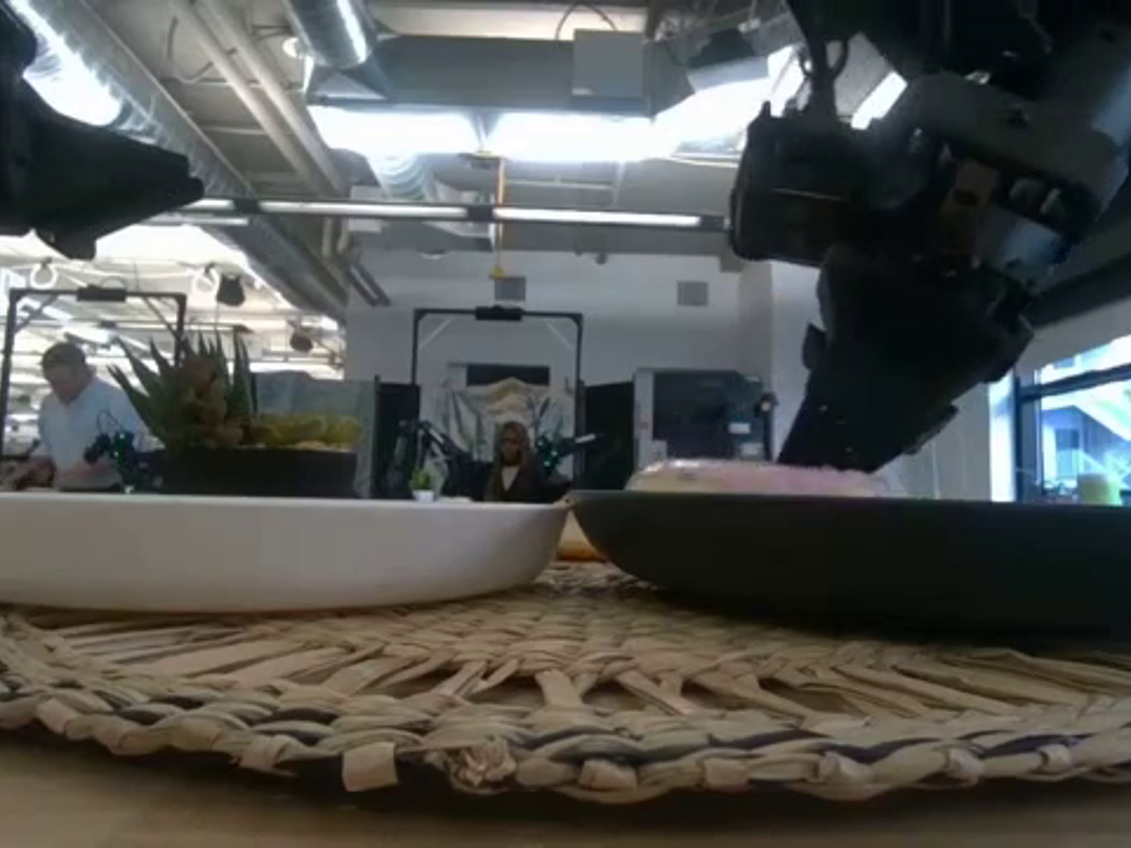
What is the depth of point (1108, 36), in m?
0.260
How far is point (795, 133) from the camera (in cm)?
25.4
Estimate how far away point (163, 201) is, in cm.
41.7
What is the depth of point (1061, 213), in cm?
20.1
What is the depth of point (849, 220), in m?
0.275
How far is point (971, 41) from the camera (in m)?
0.258
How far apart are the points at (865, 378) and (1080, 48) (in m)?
0.141
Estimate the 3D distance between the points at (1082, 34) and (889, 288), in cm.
12.7
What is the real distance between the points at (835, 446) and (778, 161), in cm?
10.4
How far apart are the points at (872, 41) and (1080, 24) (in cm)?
6.7
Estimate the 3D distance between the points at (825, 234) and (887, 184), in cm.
3.5
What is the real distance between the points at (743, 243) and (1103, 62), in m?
0.130
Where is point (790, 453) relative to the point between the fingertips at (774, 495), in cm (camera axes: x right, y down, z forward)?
0.3, -1.4, -0.9
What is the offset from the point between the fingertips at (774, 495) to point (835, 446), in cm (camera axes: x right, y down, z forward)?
1.5, -1.7, -1.3
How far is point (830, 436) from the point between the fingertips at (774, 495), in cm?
2.7
